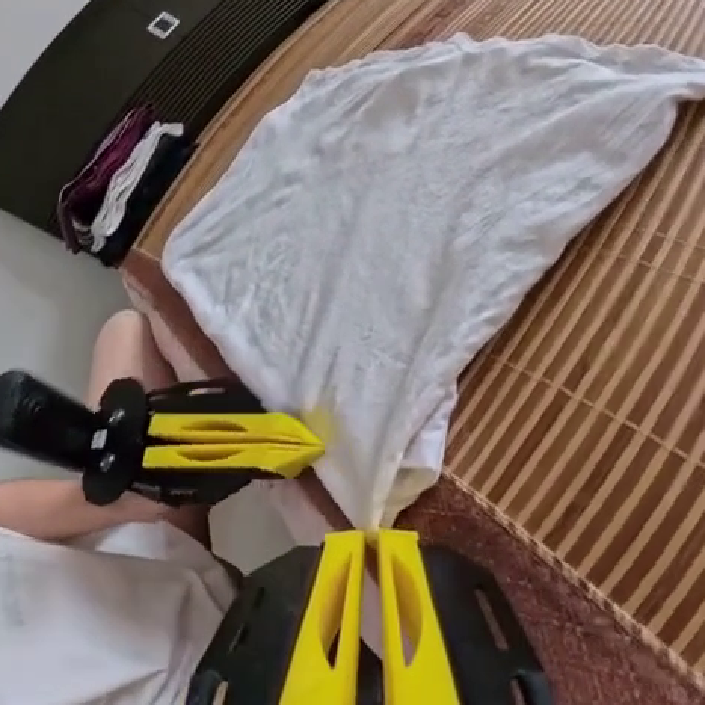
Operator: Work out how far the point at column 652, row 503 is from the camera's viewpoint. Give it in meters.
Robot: 0.137 meters
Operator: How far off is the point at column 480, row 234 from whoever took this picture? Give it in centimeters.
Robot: 26.7 centimeters
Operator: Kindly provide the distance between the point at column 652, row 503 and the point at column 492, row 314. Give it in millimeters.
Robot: 120 millimeters
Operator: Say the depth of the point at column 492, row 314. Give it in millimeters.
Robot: 217 millimeters
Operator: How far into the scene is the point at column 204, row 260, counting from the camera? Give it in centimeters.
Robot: 57.1 centimeters
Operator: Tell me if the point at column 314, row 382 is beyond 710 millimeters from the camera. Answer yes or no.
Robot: no
